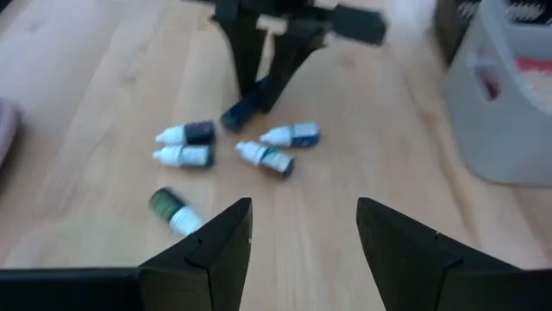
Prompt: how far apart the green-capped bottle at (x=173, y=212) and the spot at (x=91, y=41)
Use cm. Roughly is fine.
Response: 26 centimeters

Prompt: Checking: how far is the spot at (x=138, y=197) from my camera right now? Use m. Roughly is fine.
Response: 0.22 meters

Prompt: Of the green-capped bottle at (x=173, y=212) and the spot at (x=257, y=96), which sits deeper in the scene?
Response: the spot at (x=257, y=96)

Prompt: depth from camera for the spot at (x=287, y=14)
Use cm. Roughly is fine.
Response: 22 centimeters

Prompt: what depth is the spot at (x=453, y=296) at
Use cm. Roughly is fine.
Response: 6 centimeters

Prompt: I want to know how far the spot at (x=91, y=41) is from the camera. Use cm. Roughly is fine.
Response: 33 centimeters

